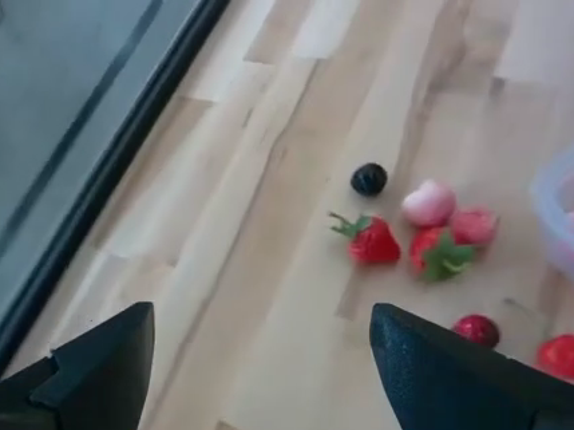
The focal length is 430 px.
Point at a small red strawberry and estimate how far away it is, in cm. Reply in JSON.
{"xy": [373, 247], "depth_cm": 28.5}
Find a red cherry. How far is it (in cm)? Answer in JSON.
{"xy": [563, 356], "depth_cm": 23.0}
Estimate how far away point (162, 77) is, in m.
0.43
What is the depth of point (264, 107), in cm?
39.1
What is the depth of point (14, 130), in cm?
203.4
